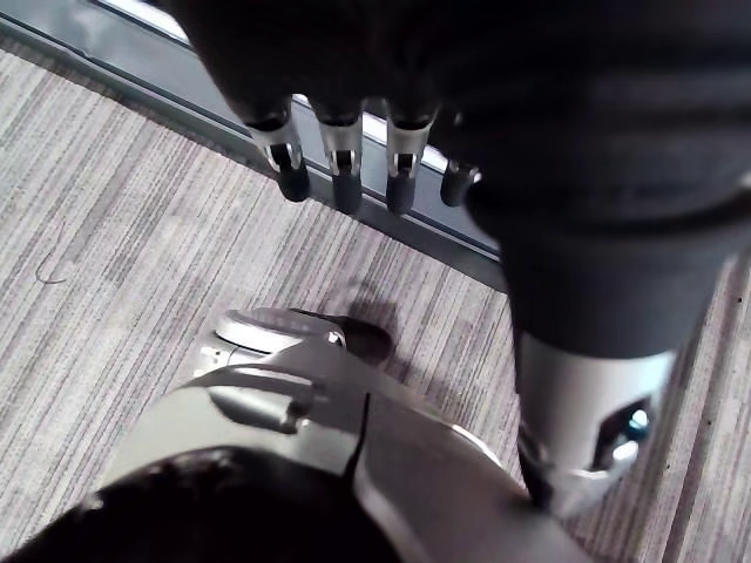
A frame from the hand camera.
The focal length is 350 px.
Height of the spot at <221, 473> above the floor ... 47.8 cm.
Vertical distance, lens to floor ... 56.2 cm.
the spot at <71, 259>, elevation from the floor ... 0.0 cm.
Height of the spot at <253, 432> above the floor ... 47.0 cm.
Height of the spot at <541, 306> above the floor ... 49.7 cm.
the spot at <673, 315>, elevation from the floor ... 50.6 cm.
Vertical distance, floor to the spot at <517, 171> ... 50.9 cm.
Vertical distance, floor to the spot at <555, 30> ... 52.3 cm.
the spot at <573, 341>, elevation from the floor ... 49.7 cm.
